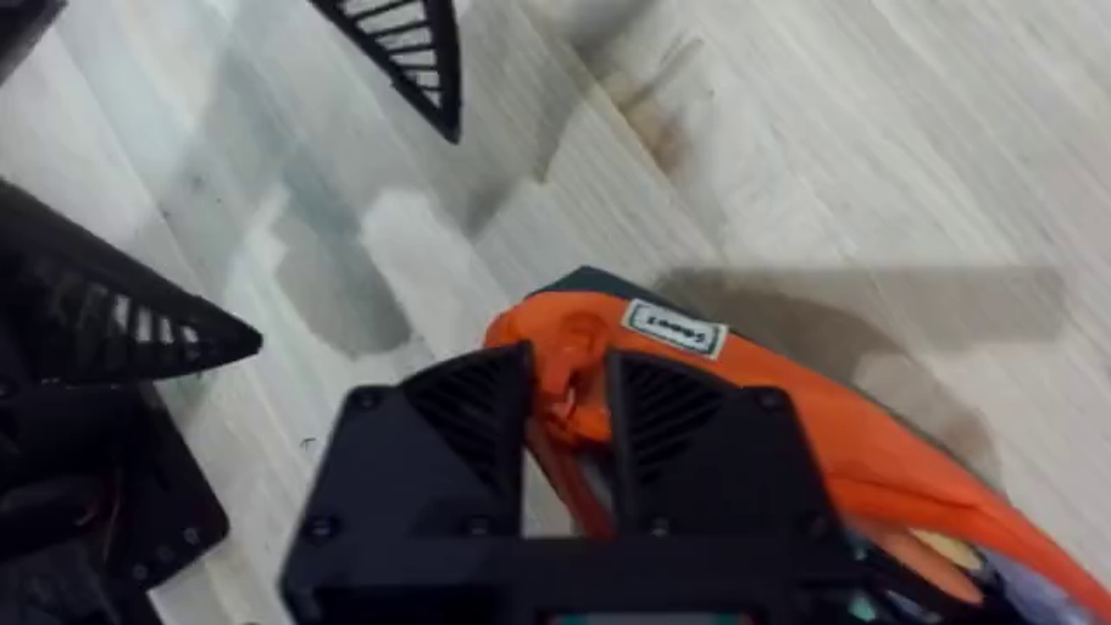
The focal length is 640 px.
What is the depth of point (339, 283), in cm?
31.8
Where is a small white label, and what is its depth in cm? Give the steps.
Position in the image: (691, 335)
Edges: (625, 311), (722, 344)
Span in pixels = √((722 − 625)² + (344 − 311)²) = 102 px
Actual span ≈ 3.6 cm
Depth = focal length × actual span ÷ span in pixels = 640 × 3.6 ÷ 102 = 22.6 cm
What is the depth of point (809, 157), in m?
0.26
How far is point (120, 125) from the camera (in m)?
0.35
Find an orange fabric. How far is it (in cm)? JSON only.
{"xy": [896, 483], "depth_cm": 19.1}
